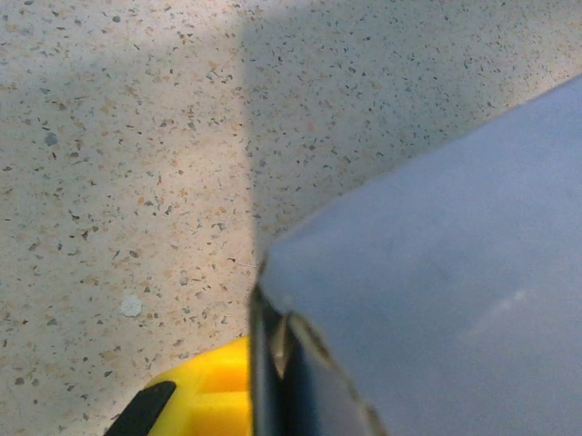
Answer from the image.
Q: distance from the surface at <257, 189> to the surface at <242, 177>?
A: approx. 0.01 m
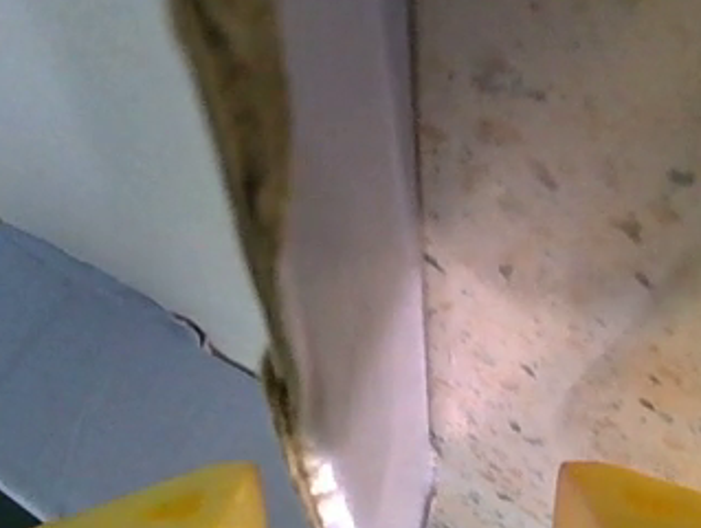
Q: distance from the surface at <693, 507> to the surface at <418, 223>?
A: approx. 0.04 m
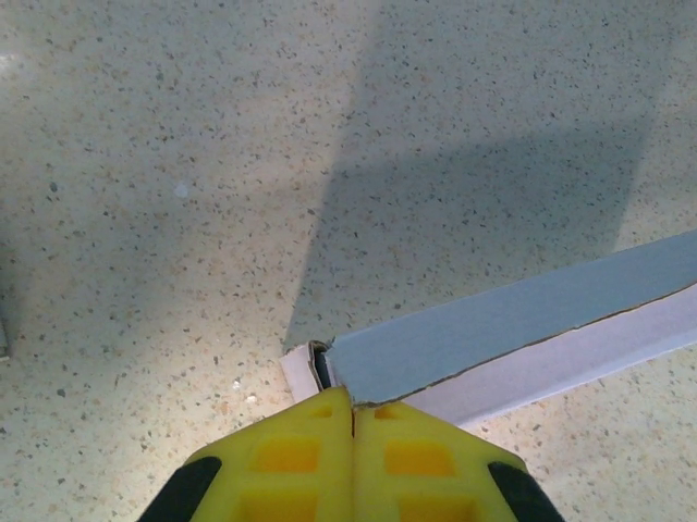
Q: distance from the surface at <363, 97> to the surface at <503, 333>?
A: approx. 0.20 m
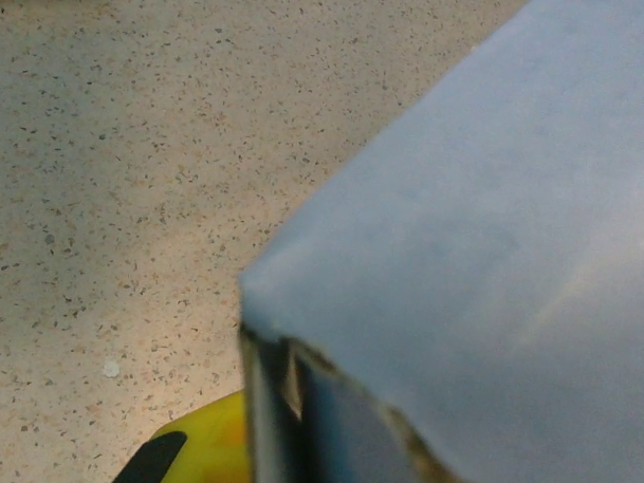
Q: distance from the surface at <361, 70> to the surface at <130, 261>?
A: approx. 0.22 m
